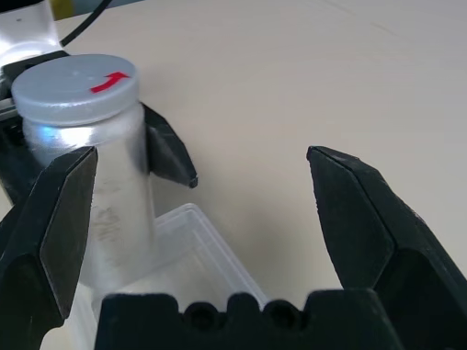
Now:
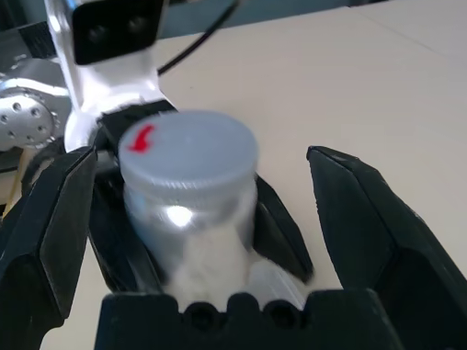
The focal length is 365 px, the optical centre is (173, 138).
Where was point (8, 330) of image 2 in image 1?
on the gripper
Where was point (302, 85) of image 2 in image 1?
[226, 48]
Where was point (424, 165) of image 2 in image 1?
[332, 110]
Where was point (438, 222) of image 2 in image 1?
hidden
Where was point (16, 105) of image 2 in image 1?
out of view
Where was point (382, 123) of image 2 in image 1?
[297, 76]
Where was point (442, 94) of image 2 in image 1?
[349, 46]
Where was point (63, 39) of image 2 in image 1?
out of view
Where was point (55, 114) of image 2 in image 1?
out of view
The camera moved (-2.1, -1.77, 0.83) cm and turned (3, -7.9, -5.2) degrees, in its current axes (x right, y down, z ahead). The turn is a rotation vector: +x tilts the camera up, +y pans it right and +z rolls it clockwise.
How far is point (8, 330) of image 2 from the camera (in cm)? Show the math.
Match in image 1: it moves with the camera, so can't triangulate
Estimated depth ≈ 6.9 cm
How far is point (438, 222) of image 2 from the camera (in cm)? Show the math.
Match in image 1: hidden, so can't triangulate
Estimated depth ≈ 27.6 cm
